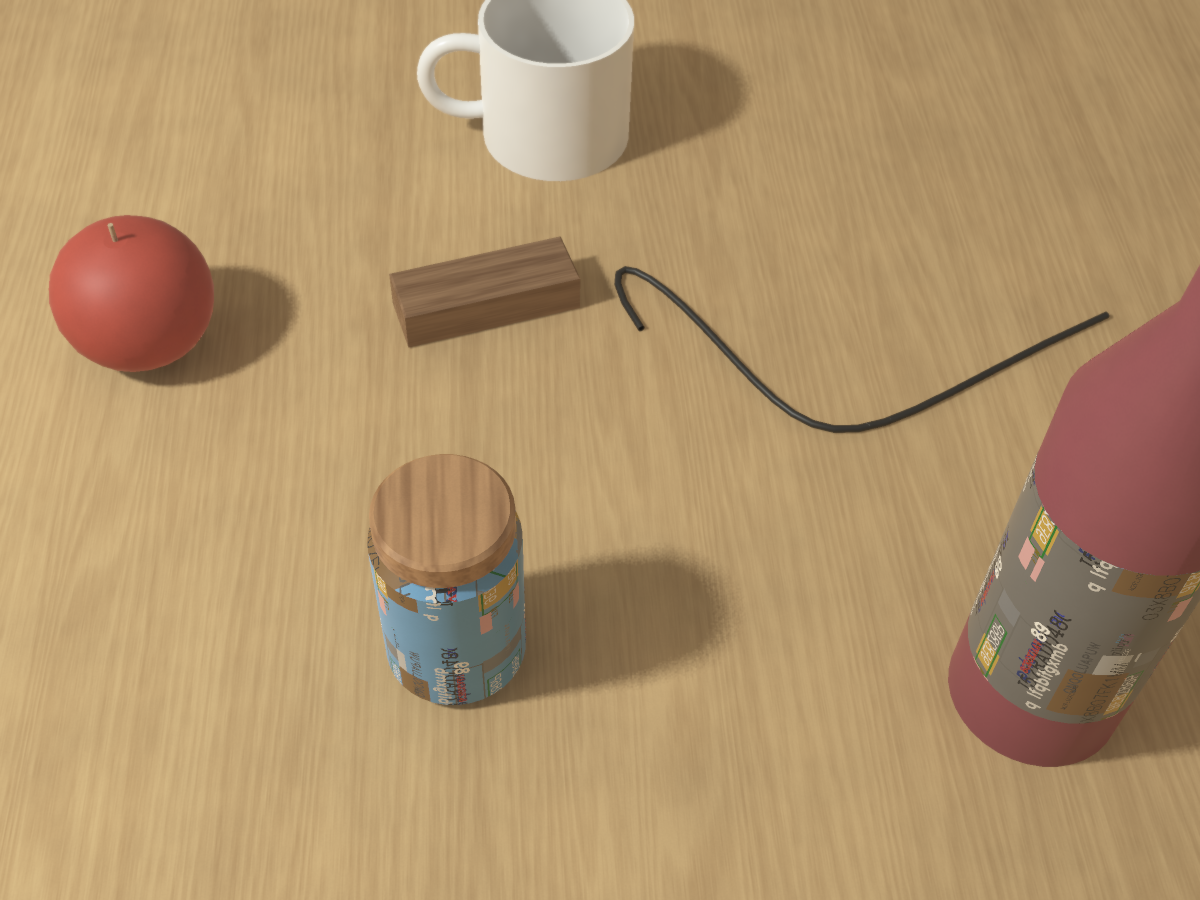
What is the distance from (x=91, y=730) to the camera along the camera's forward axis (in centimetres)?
62.4

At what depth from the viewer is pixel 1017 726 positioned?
606 mm

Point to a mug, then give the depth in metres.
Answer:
[546,99], 0.804 metres

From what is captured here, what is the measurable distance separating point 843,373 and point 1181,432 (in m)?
0.30

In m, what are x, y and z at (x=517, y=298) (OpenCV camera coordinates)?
(-0.044, -0.080, 0.764)

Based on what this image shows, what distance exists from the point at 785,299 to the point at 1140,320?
0.639ft

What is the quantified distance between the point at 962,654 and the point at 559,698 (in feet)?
0.58

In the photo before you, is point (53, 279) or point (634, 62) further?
point (634, 62)

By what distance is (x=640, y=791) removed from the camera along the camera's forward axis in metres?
0.61

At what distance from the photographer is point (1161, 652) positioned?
0.56m

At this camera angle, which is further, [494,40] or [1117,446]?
[494,40]

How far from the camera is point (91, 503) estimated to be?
698 mm

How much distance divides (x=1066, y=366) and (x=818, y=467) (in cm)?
15.6

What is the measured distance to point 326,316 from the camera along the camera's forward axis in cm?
77.9

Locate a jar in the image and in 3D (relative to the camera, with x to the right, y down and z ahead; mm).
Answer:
(448, 577), at (-58, 49, 555)

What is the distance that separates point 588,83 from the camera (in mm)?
800

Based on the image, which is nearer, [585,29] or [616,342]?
[616,342]

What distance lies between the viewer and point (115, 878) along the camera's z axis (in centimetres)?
58.3

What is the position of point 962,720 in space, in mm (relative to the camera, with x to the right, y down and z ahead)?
(160, 119, 637)
